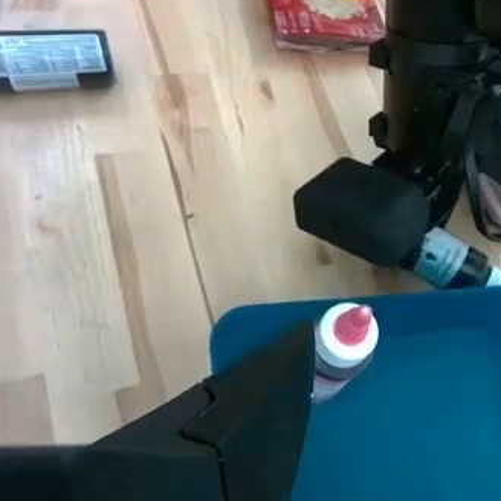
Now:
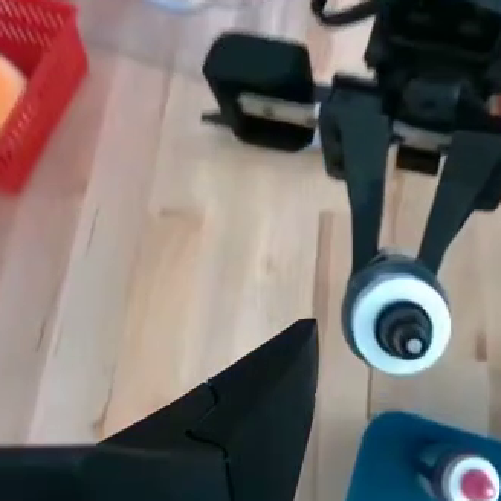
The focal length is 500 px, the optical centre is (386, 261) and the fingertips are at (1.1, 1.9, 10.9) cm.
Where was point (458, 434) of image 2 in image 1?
[320, 303]
